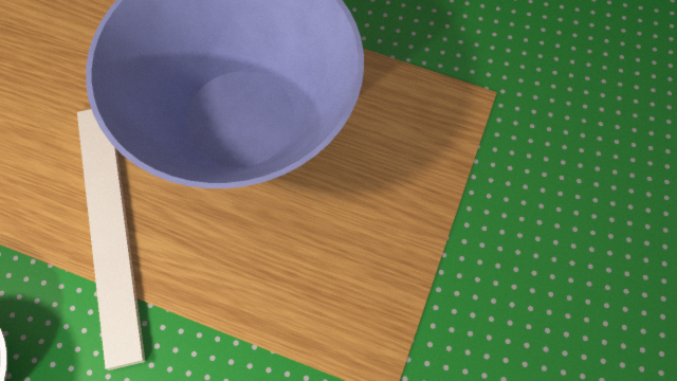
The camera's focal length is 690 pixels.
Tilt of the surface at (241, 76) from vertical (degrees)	88
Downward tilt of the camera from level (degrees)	68
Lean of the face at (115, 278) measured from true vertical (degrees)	90
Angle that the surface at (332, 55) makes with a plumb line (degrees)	30
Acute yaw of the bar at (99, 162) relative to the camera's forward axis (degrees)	15
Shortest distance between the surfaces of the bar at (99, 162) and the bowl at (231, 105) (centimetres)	5.0
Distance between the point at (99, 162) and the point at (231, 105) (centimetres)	12.6
